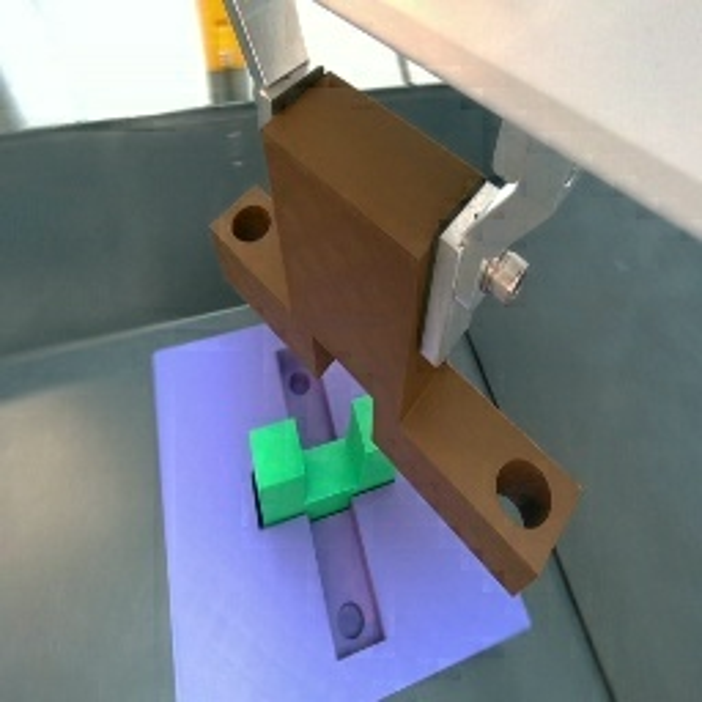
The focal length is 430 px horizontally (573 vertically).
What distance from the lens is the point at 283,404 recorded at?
1.126 ft

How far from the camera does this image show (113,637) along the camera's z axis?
0.310m

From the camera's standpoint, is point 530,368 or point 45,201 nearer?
point 45,201

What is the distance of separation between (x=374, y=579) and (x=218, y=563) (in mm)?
107

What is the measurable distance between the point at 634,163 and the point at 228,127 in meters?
0.350

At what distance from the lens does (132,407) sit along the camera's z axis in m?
0.386

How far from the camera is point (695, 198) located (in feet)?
0.192

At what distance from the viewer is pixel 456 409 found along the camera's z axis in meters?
0.169

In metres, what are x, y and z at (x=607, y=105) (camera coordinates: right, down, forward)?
(0.038, -0.026, 0.061)

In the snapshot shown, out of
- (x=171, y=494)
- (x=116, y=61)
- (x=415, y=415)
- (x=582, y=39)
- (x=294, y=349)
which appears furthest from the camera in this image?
(x=116, y=61)

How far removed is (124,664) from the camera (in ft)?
0.997

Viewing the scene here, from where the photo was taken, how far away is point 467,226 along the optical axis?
0.108m

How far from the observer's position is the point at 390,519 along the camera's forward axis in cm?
31.2

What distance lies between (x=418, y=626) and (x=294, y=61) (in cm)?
26.3

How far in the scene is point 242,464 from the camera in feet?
1.047

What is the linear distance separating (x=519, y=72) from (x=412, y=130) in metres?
0.062

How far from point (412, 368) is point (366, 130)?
0.193 feet

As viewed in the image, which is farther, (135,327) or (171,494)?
(135,327)

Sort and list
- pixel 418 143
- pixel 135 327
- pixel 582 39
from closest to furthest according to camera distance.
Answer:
1. pixel 582 39
2. pixel 418 143
3. pixel 135 327

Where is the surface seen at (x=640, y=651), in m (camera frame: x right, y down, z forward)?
(0.219, 0.167, 0.313)

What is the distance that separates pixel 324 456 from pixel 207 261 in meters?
0.194

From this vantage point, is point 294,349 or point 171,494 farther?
point 171,494

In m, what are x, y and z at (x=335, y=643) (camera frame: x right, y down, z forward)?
(-0.005, 0.151, 0.294)
